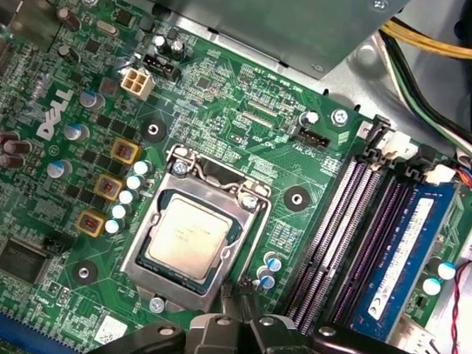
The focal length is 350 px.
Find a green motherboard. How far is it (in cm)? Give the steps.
Location: (229, 109)
Edge pixels: (62, 342), (204, 40)
Size in pixels = √((204 - 62)² + (342 - 40)²) = 334 px
True size ≈ 15.7 cm
Depth = focal length · true size / size in pixels = 350 · 15.7 / 334 = 16.5 cm
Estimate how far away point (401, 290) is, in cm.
13.1
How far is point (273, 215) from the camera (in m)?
0.161
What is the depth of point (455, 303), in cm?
15.9
